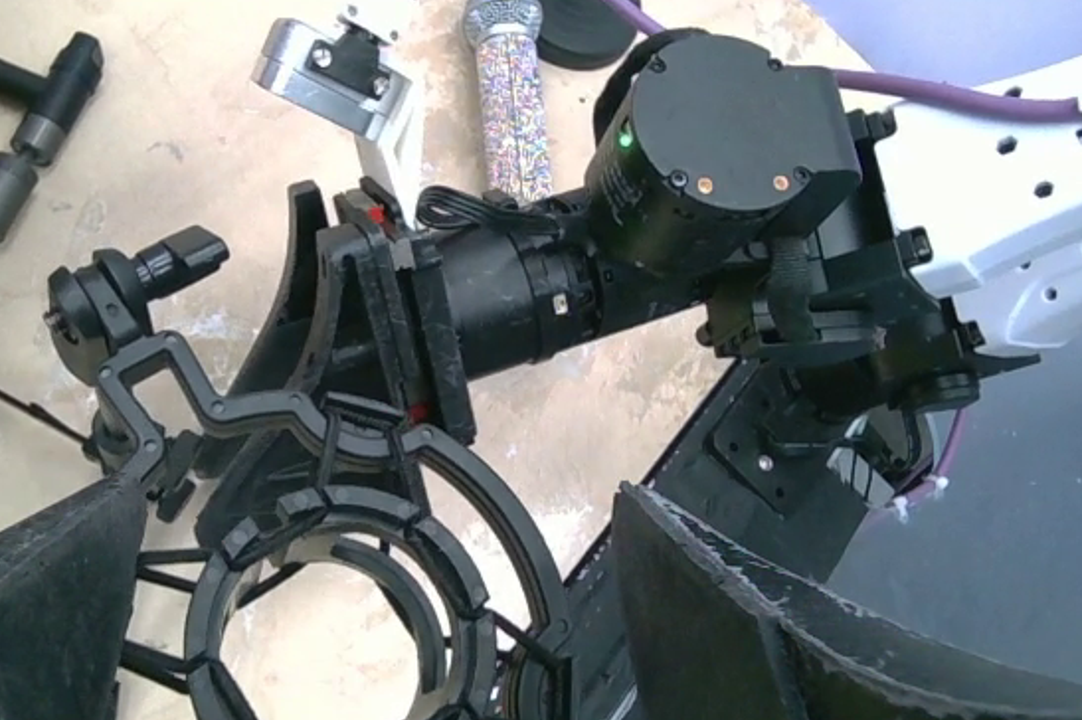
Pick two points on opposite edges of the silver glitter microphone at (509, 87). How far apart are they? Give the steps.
Actual size ≈ 4.1 cm
Opposite edges: (477, 90), (542, 85)
Size in the image = √((542 - 477)² + (90 - 85)²) = 65 px
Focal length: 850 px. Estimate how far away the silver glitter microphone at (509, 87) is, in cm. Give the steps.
Depth = focal length · actual size / size in the image = 850 · 4.1 / 65 = 53.6 cm
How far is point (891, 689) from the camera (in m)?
0.07
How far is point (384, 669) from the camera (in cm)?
44.3
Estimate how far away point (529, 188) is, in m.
0.53
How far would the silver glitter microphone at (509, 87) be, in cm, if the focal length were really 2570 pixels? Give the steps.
Depth = focal length · actual size / size in the image = 2570 · 4.1 / 65 = 162.1 cm
